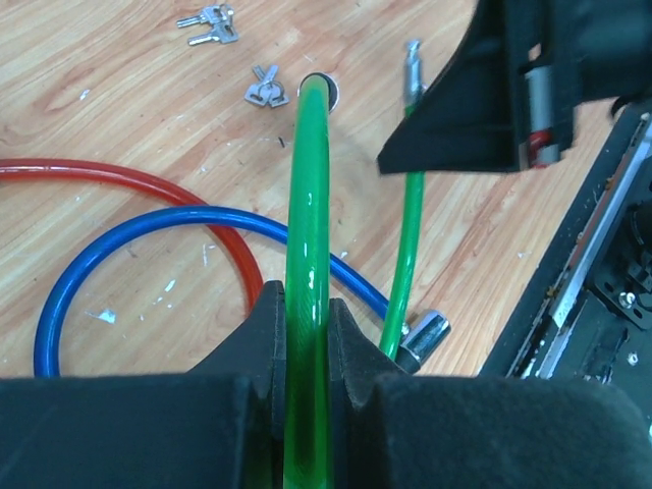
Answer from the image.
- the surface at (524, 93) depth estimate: 20.2 centimetres
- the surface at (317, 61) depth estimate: 38.2 centimetres
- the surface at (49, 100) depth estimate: 29.6 centimetres
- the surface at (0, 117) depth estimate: 28.3 centimetres
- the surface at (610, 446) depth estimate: 3.2 centimetres
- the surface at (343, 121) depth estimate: 37.0 centimetres
